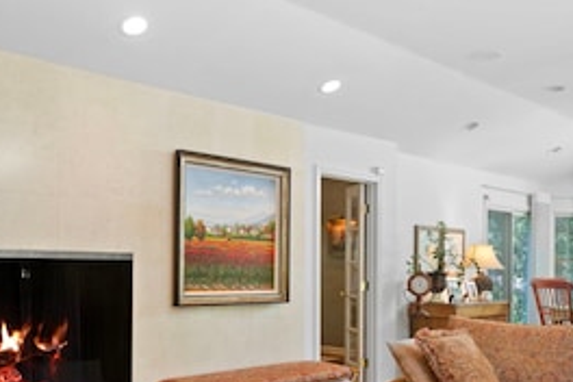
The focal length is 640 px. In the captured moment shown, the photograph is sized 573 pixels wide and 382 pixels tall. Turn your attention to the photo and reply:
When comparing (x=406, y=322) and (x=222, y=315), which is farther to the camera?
(x=406, y=322)

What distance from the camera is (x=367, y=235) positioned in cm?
608

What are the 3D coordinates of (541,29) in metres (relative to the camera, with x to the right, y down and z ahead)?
(1.65, -1.03, 4.42)

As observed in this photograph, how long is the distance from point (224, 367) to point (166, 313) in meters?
0.69

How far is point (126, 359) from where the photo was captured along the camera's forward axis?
4.05 metres

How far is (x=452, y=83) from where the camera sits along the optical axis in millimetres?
5510

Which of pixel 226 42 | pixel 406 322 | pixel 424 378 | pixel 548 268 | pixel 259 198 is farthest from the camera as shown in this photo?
pixel 548 268

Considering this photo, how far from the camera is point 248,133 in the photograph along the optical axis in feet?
16.4

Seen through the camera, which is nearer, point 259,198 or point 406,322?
point 259,198

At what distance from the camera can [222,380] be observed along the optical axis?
4249 mm

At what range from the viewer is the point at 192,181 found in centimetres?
455

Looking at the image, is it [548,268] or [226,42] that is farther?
[548,268]

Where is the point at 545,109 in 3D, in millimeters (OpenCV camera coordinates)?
(2564, -773, 6649)

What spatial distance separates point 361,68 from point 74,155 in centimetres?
217

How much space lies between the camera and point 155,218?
4.31 metres

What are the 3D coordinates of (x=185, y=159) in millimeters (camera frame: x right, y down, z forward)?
(-703, -200, 4473)

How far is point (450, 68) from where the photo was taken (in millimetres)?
5276

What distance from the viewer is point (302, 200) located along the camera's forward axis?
5.35 m

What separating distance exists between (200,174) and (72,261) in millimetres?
1154

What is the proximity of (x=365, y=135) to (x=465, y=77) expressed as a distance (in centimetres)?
99

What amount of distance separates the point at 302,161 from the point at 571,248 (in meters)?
5.37

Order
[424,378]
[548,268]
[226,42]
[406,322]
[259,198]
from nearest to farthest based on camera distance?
[424,378] → [226,42] → [259,198] → [406,322] → [548,268]

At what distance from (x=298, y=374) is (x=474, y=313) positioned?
2.55 m
